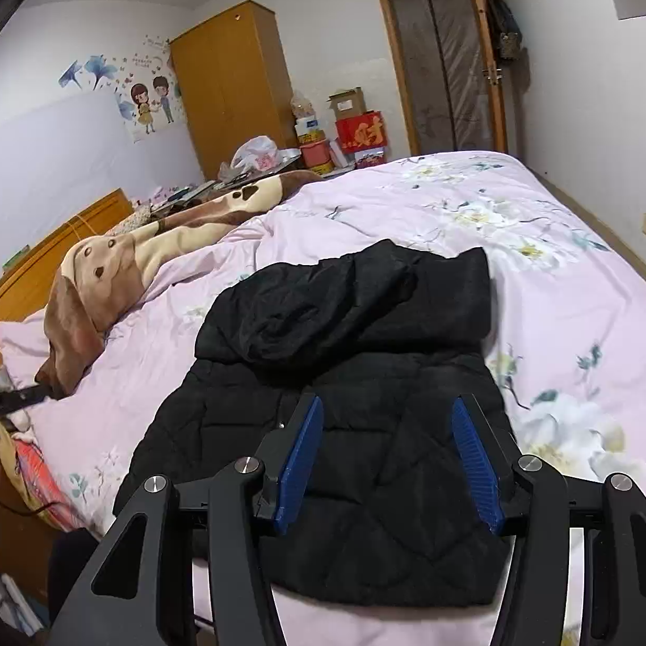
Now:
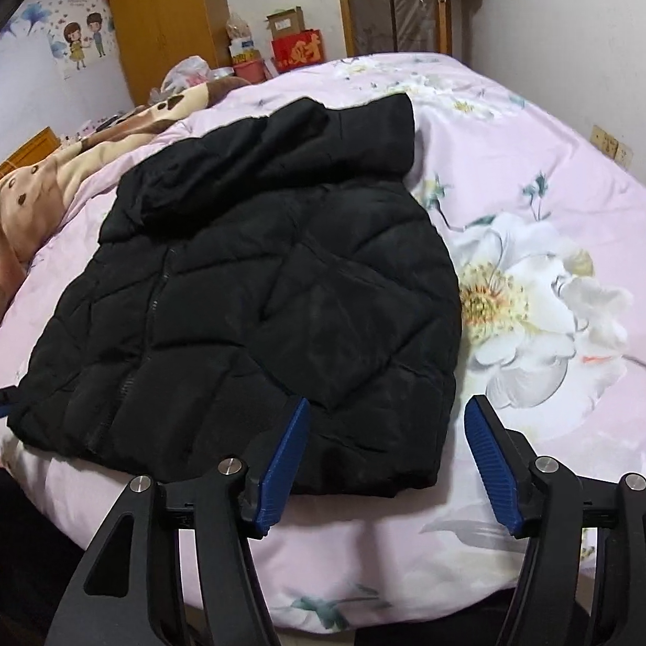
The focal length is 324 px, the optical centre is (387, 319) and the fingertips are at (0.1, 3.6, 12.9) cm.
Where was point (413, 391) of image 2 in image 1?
[486, 555]
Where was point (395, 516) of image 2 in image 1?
[464, 619]
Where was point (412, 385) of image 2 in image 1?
[486, 552]
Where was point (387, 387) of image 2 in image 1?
[469, 550]
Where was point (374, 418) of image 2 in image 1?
[459, 568]
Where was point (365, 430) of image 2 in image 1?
[453, 575]
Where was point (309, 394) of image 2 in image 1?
[418, 549]
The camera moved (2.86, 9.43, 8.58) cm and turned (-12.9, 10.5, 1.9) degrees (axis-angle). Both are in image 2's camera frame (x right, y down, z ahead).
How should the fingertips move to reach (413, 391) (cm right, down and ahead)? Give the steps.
Same point in image 1: (486, 555)
Lens distortion: too large to triangulate
Estimated depth ≈ 15.2 cm
Right of the camera = (x − centre x) × depth ÷ focal length = (413 − 387) × 15.2 ÷ 324 = 1.2 cm
Down from the camera = (y − centre y) × depth ÷ focal length = (391 − 319) × 15.2 ÷ 324 = 3.4 cm
Offset = (right, down, depth) − fingertips = (1.2, 3.4, 15.2) − (0.1, 3.6, 12.9) = (1.1, -0.2, 2.3) cm
Between the fingers? no
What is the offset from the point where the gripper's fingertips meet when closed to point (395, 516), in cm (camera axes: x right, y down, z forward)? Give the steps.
Same point in image 1: (464, 619)
Lens distortion: too large to triangulate
Estimated depth ≈ 13.7 cm
Right of the camera ≈ 0.4 cm
Down from the camera ≈ 9.7 cm
Offset = (right, down, depth) − fingertips = (0.4, 9.7, 13.7) − (0.1, 3.6, 12.9) = (0.3, 6.1, 0.8) cm
Between the fingers? no
